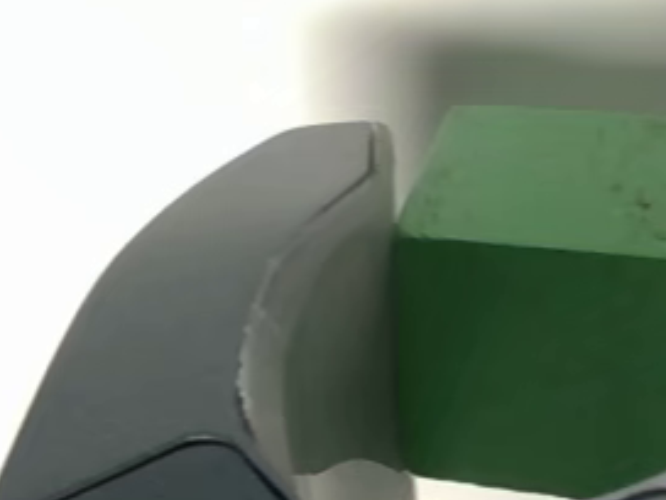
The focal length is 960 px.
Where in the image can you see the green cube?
(566, 297)

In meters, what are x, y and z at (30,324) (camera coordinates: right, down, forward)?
(-0.072, 0.018, 0.234)

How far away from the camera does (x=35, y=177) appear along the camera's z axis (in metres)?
0.207

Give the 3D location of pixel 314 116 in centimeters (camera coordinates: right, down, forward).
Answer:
(-0.3, -2.6, 18.4)

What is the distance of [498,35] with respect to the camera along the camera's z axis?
166 mm

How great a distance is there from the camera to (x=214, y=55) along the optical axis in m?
0.180

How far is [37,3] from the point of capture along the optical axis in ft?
0.595

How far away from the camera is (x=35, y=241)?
21.7 cm

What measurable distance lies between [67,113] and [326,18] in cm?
5.9

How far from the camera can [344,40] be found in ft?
0.568

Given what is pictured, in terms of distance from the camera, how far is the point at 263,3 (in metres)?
0.172

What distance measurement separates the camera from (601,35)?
0.163 meters
